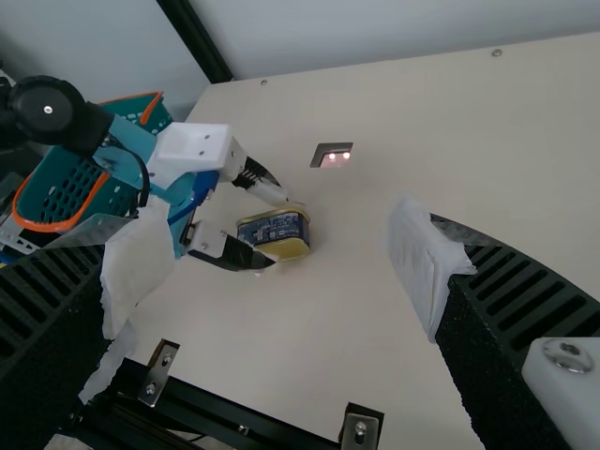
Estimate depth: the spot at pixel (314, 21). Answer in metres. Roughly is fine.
That's 0.67 metres.
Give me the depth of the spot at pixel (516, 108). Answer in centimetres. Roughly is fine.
50 centimetres or so.
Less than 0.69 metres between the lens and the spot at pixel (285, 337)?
Yes
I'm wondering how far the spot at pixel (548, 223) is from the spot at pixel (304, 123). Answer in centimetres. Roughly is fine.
40 centimetres
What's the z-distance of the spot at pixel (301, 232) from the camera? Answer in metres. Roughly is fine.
0.46 metres.
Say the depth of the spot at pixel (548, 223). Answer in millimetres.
It's roughly 400 millimetres from the lens.
